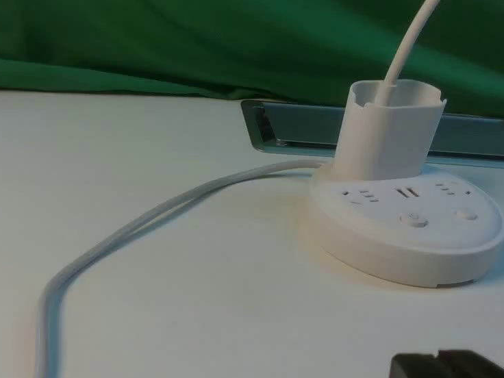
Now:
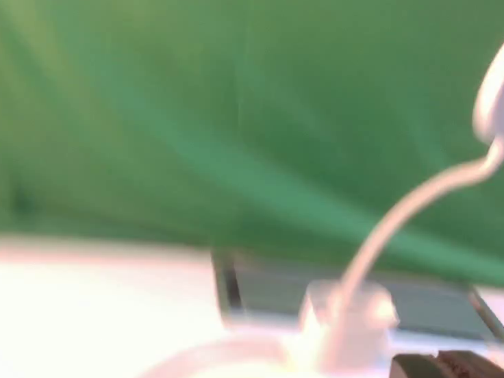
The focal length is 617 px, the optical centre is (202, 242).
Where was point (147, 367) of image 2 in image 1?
[180, 186]
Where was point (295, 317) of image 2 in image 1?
[332, 148]
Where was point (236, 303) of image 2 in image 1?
[269, 138]
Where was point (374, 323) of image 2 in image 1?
[424, 115]
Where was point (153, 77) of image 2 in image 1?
out of view
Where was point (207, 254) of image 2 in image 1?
[233, 99]
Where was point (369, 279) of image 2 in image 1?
hidden
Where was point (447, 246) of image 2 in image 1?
[489, 77]
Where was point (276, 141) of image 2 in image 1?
out of view
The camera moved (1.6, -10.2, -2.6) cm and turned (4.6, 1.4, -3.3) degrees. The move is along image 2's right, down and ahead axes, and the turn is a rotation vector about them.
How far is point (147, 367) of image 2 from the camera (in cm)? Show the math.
Match in image 1: (180, 186)
Lens distortion: small
With the camera's turn undone = (180, 186) rotated by (-4.6, -1.4, 3.3) degrees = (167, 234)
Parallax in y = 234 - 367 = -133 px
Pixels from centre = 234 - 242 = -8 px
Depth = (focal length × move down - pixels from centre × move ahead) / parallax = (617 × (-10.2) - (-8) × (-2.6)) / (-133) = (-6293.4 - 20.8) / (-133) = -6314.2 / (-133) = 47.5 cm
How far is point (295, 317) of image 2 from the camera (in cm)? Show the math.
Match in image 1: (332, 148)
Lens distortion: small
With the camera's turn undone = (332, 148) rotated by (-4.6, -1.4, 3.3) degrees = (319, 206)
Parallax in y = 206 - 317 = -111 px
Pixels from centre = 206 - 242 = -36 px
Depth = (focal length × move down - pixels from centre × move ahead) / parallax = (617 × (-10.2) - (-36) × (-2.6)) / (-111) = (-6293.4 - 93.6) / (-111) = -6387 / (-111) = 57.5 cm
